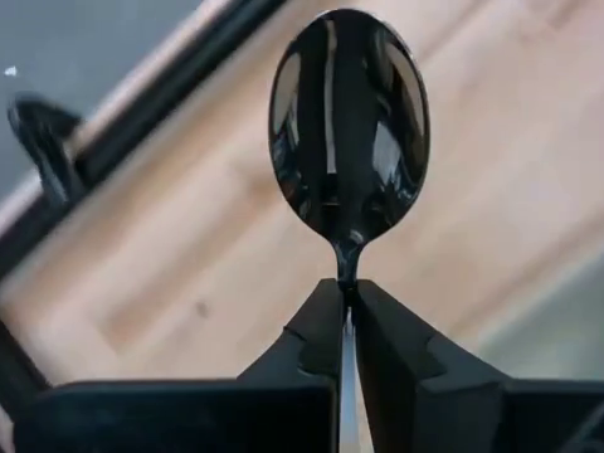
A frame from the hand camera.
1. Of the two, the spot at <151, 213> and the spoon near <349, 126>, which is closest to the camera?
The spoon near <349, 126>.
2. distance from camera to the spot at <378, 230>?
9.9 centimetres.
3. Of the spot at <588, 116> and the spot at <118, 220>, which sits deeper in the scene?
The spot at <118, 220>.
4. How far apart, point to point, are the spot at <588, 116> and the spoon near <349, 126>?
21.5 centimetres.
